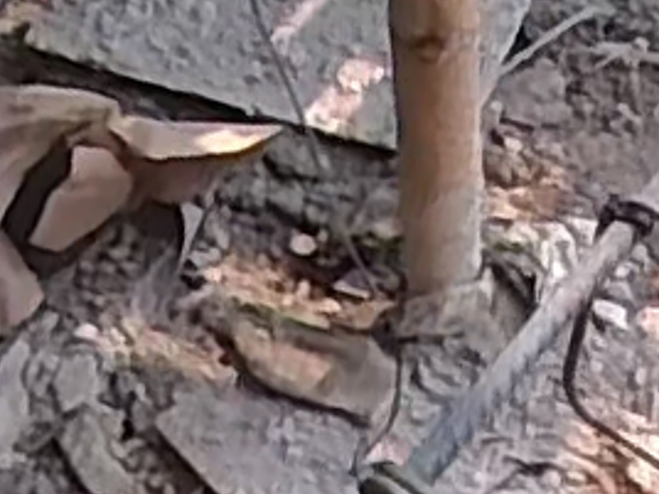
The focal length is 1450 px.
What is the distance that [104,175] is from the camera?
1.590 metres

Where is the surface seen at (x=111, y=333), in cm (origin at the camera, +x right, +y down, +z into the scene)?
(-24.3, 9.6, 166.4)

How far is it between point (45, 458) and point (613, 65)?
2.539 feet

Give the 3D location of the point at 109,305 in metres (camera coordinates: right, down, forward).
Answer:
(-0.252, 0.067, 1.706)

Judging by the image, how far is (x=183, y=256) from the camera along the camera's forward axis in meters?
1.725

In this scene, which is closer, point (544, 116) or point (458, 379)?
point (458, 379)

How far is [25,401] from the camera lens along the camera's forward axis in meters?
1.618

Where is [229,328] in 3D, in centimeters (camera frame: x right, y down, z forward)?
(-10.6, 8.7, 159.1)

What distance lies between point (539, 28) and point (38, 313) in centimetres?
67.8

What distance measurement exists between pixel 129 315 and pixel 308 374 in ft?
0.837

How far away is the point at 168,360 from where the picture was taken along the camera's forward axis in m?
1.612

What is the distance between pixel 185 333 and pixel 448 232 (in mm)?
370

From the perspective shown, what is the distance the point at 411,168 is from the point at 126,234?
20.87 inches

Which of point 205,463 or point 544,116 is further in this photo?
point 544,116

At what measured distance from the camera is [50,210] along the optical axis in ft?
5.254

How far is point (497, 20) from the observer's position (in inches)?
67.86

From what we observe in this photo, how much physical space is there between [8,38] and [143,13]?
0.189 meters

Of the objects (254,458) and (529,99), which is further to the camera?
(529,99)

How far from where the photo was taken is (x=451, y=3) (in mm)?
1173

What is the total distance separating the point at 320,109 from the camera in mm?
1722

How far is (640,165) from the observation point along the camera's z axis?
5.374 feet
